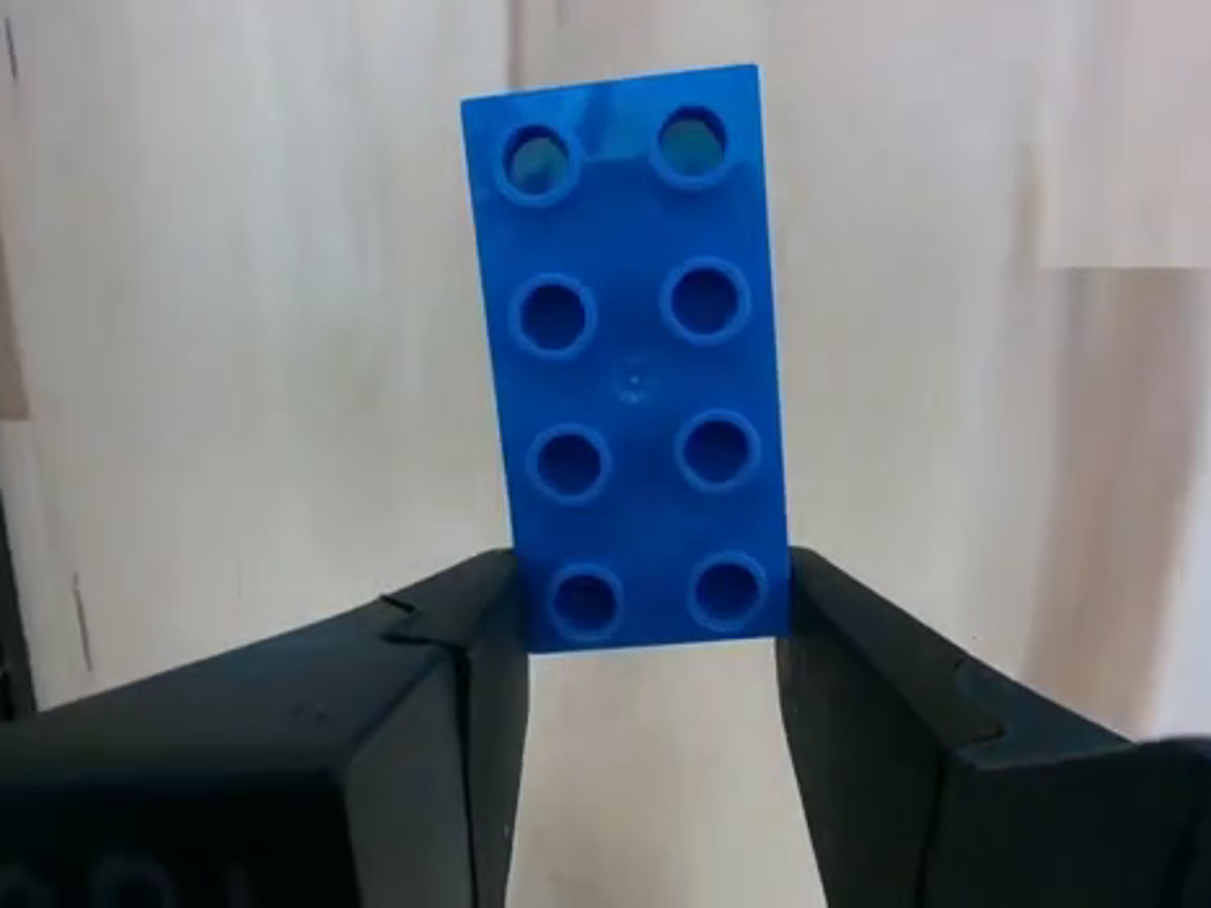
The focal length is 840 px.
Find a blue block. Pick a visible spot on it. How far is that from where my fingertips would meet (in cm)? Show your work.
Where the fingertips would meet: at (645, 597), depth: about 11.0 cm
Blue block: at (614, 166), depth: about 9.1 cm
Ahead = object depth - fingertip depth = 9.1 - 11.0 = -1.9 cm
Right of the fingertips: about -0.5 cm
Down from the fingertips: about -5.0 cm
Distance = sqrt(ahead^2 + right^2 + down^2) = sqrt((-1.9)^2 + (-0.5)^2 + (-5.0)^2) = 5.4 cm
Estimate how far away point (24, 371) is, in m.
0.149
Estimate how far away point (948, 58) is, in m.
0.139
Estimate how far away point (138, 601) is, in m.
0.161
